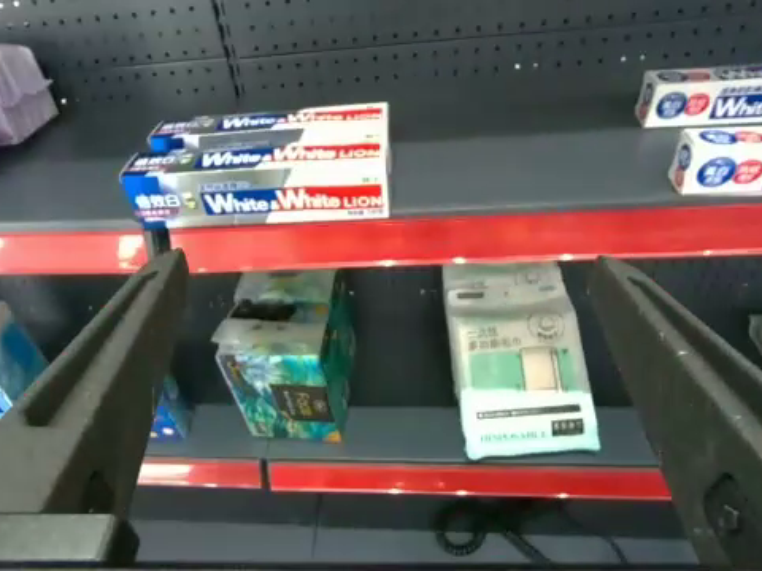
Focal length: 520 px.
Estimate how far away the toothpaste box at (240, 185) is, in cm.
43.6
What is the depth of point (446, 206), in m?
0.420
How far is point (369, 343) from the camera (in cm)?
86.9
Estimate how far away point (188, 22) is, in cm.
62.1
